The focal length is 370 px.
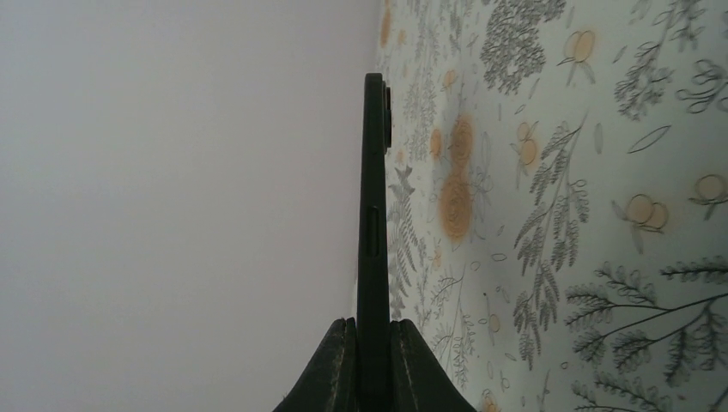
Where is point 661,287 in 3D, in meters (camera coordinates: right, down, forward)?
(0.088, 0.025, 0.109)

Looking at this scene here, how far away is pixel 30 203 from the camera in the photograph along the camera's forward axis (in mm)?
432

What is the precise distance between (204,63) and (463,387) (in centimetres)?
41.6

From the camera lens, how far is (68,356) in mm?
498

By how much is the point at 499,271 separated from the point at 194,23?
411 millimetres

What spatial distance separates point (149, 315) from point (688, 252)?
57.3 centimetres

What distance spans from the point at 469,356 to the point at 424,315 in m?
0.071

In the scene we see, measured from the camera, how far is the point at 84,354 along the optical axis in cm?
50.2

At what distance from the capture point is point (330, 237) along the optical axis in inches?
20.72

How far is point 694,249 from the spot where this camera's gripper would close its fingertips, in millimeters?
91

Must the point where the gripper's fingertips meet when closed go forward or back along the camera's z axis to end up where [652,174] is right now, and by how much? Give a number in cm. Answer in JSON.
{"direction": "forward", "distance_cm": 1.7}

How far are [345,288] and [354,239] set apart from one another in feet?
0.266

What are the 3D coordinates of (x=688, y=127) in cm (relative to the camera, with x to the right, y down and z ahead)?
(9.0, -2.2, 10.3)

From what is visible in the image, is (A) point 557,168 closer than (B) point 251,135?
Yes

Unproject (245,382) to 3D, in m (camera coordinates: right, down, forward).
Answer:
(-0.185, 0.274, 0.571)

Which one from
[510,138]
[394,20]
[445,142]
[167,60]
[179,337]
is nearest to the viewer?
[510,138]

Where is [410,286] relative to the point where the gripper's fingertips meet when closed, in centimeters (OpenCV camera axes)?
(3.6, 3.4, 21.9)

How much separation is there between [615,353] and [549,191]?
6.4 cm

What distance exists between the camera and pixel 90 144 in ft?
1.388

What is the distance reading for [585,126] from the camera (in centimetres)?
13.8

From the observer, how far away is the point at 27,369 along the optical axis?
0.492 metres

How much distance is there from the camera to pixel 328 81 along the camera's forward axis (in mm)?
459

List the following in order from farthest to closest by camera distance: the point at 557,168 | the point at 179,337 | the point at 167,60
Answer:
the point at 179,337 > the point at 167,60 > the point at 557,168

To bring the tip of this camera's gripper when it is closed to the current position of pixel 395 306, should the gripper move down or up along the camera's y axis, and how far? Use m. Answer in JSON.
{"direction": "down", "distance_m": 0.063}

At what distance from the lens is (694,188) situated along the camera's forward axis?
10.1 centimetres

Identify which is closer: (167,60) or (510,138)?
(510,138)

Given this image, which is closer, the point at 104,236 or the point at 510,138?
the point at 510,138
